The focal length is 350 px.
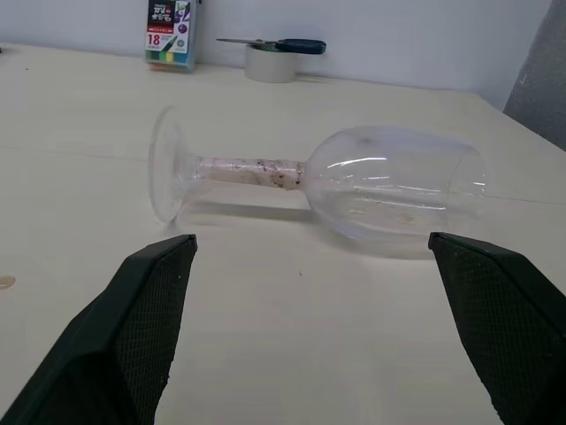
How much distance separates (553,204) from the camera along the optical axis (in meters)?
0.306

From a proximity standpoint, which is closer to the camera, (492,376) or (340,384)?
(492,376)

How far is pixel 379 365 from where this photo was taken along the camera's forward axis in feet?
0.502

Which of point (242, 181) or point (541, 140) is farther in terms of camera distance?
point (541, 140)

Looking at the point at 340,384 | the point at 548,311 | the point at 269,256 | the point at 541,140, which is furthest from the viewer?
the point at 541,140

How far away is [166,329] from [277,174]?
163 mm

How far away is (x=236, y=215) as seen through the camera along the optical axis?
0.238 m

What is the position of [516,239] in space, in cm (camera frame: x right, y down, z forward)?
(17.0, 1.8, 24.5)

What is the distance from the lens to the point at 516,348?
67 mm

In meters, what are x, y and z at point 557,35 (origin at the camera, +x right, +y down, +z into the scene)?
(0.447, -0.284, 0.548)

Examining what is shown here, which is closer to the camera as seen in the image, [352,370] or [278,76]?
[352,370]

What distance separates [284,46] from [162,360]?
0.573 metres

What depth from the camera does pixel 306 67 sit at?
62.4 cm

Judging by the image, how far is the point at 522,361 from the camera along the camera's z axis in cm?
6.6

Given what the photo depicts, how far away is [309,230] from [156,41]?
1.568 ft

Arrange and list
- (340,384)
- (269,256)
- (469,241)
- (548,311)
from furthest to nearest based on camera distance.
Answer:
(269,256)
(340,384)
(469,241)
(548,311)

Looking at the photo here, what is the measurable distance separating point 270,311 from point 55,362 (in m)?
0.127

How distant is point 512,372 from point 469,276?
0.88 inches

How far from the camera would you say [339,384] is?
0.146m

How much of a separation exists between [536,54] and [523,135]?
20.3 centimetres

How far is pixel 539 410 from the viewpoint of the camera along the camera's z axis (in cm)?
6.2

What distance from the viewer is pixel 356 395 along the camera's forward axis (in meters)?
0.142

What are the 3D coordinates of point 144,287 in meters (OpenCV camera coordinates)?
(-0.026, 0.014, 0.068)
